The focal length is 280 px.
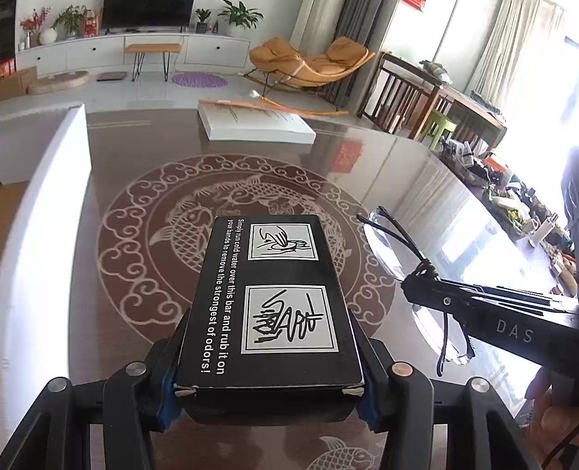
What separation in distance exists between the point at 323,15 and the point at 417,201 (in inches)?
102.68

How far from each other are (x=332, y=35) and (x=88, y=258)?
2987 millimetres

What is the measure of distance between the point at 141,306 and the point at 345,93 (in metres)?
2.715

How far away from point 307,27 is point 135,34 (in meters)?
1.649

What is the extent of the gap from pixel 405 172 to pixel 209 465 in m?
0.625

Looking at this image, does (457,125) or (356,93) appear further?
(457,125)

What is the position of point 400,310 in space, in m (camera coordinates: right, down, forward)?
(0.130, 0.086, 0.301)

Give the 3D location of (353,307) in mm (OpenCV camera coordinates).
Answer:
(68, 76, 286)

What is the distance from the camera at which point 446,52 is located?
2.223m

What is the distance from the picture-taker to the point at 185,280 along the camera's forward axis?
248 millimetres

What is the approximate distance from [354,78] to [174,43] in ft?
5.524

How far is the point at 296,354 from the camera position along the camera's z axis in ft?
0.270

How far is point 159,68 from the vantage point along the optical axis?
2.105 m

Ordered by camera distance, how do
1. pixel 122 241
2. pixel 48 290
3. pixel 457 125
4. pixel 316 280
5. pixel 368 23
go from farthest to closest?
pixel 457 125 > pixel 368 23 > pixel 122 241 > pixel 48 290 > pixel 316 280

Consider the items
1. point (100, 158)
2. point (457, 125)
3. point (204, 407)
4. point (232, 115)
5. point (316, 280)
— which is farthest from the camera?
point (457, 125)

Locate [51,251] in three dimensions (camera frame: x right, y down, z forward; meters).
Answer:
(-0.182, 0.012, 0.160)

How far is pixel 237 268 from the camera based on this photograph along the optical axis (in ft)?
0.379

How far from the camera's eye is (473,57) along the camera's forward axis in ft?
7.523

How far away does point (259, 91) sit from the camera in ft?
7.237

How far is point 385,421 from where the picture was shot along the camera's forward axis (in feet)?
0.202

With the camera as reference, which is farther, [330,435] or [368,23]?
[368,23]

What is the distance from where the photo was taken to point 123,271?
0.758ft

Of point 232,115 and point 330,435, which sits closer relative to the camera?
point 330,435
